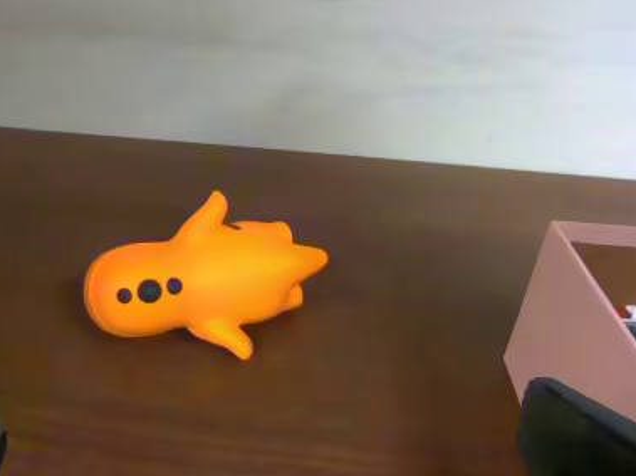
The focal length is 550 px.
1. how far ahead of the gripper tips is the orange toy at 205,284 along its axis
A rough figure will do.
0.20m
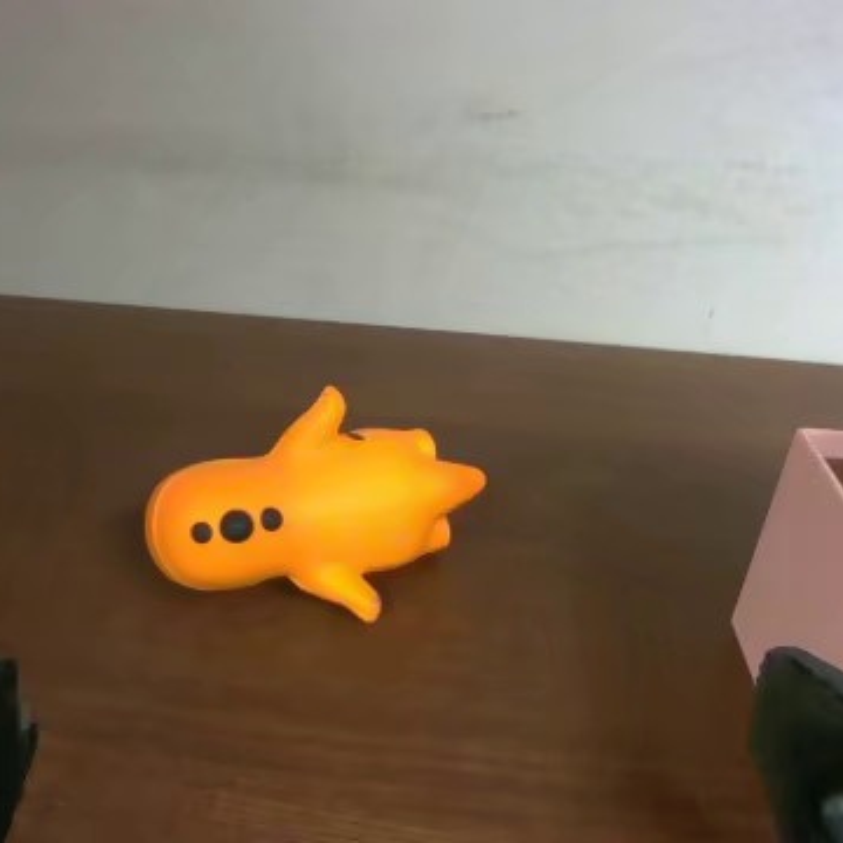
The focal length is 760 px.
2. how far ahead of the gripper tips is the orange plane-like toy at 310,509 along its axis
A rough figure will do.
0.20m
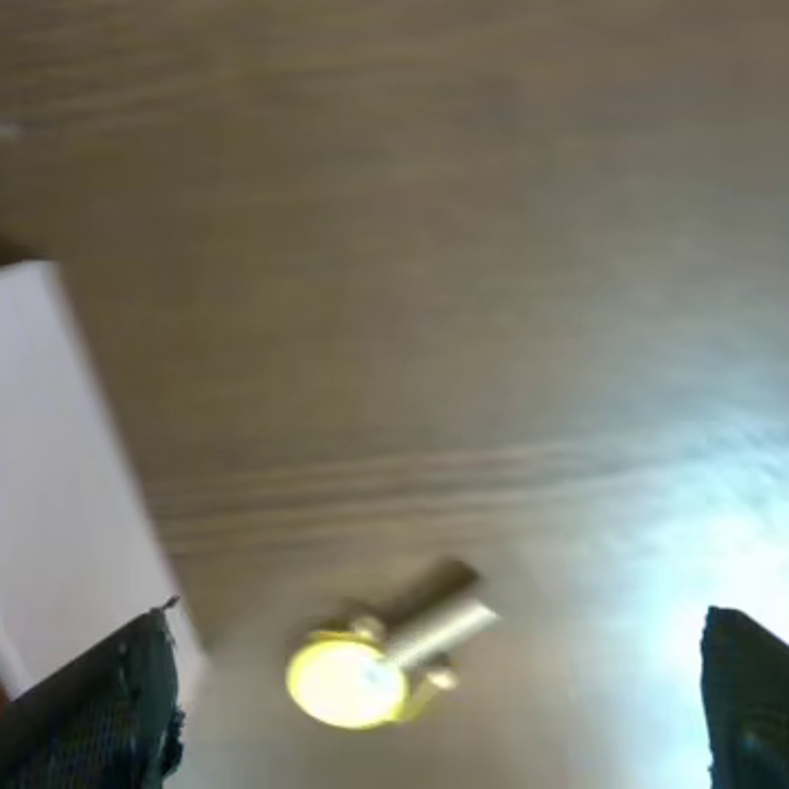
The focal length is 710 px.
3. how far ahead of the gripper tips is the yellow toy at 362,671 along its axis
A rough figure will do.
0.16m
